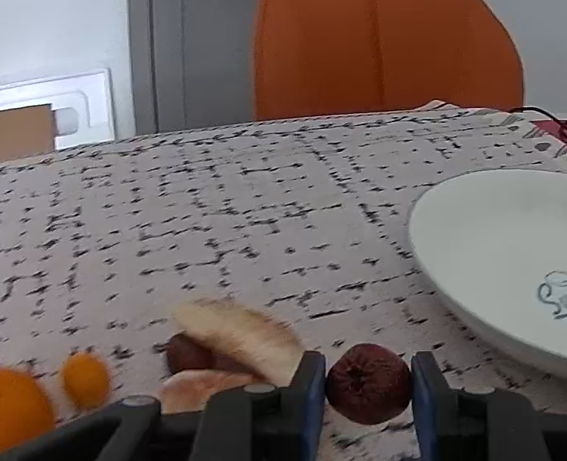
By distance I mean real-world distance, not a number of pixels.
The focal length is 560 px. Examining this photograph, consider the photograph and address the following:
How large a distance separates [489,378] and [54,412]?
20.1 centimetres

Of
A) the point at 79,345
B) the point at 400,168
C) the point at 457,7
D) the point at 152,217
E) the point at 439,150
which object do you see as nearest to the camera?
the point at 79,345

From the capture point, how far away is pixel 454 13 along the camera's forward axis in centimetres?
85.3

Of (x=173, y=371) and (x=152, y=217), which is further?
(x=152, y=217)

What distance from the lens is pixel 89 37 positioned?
1.564 metres

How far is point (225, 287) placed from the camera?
1.030 feet

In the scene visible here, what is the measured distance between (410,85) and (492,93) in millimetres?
136

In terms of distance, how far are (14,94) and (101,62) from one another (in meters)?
0.296

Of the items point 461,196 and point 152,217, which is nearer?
point 461,196

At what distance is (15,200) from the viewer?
1.366 feet

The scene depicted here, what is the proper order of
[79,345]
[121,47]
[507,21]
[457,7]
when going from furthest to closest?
1. [121,47]
2. [507,21]
3. [457,7]
4. [79,345]

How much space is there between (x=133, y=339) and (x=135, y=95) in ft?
5.027

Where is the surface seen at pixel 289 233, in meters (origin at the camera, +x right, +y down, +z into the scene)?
(0.004, 0.002, 0.361)

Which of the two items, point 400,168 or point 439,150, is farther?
point 439,150

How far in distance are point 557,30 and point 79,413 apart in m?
1.247

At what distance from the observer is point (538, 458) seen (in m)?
0.071

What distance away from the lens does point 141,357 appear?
269 mm

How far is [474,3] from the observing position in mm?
855

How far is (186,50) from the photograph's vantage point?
1660mm

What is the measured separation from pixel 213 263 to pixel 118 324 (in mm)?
73

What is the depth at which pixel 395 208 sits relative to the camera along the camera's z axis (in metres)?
0.392

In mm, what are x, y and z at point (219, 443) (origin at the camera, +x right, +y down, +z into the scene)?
(-11, 33, 82)

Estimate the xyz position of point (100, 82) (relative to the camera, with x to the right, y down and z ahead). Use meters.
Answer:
(-0.577, -0.452, 1.617)
